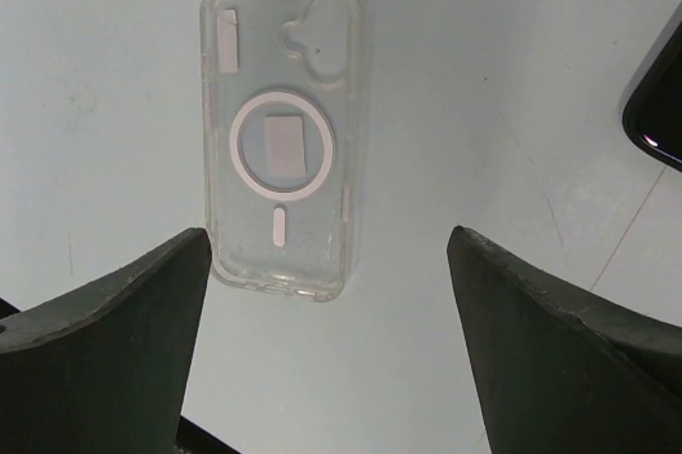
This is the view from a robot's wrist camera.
distance from fingertips to the black phone: 0.15m
